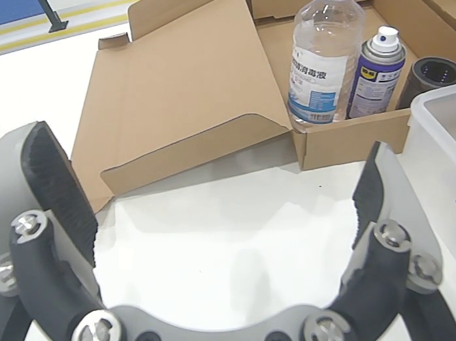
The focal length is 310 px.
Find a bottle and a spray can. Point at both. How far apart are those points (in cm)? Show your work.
Bottle: pixel (328, 25), depth ≈ 26.8 cm
Spray can: pixel (383, 54), depth ≈ 29.4 cm
Gap across the image ≈ 6.5 cm
Depth gap = 29.4 - 26.8 = 2.6 cm
Distance = √(gap across the image² + depth gap²) = √(6.5² + 2.6²) = 7.0 cm
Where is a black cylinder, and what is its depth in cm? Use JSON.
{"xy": [430, 73], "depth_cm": 32.0}
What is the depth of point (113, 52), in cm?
52.8
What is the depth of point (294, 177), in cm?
33.3
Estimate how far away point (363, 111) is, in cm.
34.8
